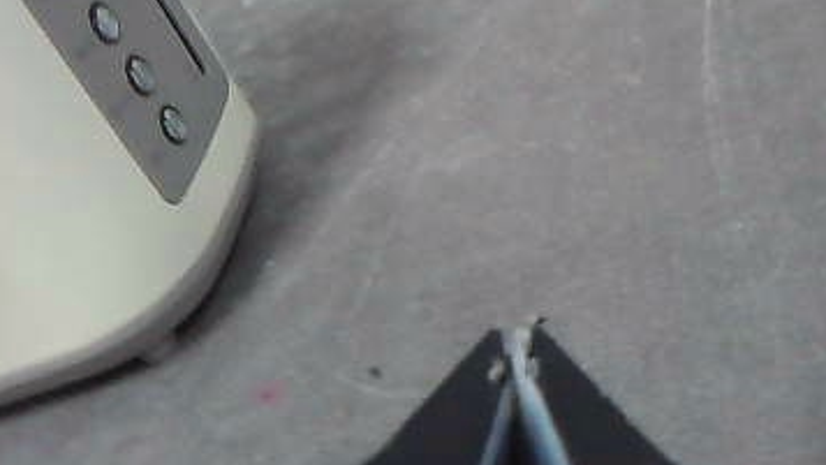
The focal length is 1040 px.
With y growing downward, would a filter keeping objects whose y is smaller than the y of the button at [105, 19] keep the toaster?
no
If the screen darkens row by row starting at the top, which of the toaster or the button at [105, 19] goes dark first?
the button
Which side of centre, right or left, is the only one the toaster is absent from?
right
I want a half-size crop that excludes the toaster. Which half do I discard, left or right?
left
